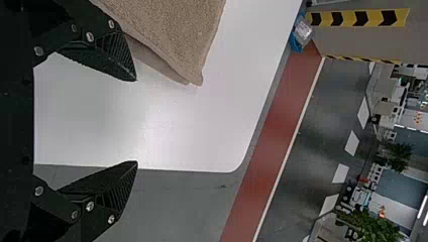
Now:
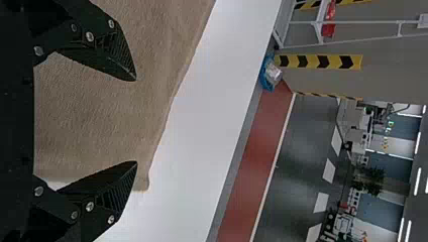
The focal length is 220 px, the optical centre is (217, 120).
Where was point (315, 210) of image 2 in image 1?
[333, 181]
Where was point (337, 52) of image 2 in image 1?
[379, 7]
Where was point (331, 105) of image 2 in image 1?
[362, 74]
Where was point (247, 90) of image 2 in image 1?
[291, 14]
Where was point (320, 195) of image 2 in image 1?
[340, 166]
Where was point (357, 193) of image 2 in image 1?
[380, 168]
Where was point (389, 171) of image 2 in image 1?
[417, 148]
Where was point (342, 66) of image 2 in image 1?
[383, 22]
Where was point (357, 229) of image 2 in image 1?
[375, 203]
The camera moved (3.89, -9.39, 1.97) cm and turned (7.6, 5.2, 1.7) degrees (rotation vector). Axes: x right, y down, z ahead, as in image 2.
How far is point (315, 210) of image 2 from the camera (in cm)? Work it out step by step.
Match in image 1: (333, 181)
Lens distortion: small
With the camera's turn undone = (333, 181) rotated by (-7.6, -5.2, -1.7) degrees = (315, 207)
Shift in y = 207 - 210 = -3 px, too small to triangulate
Depth ≈ 589.7 cm
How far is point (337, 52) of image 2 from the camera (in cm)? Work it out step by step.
Match in image 1: (379, 7)
Lens distortion: small
With the camera's turn undone = (379, 7) rotated by (-7.6, -5.2, -1.7) degrees = (340, 43)
Shift in y = 43 - 52 = -9 px, too small to triangulate
Depth ≈ 192.4 cm
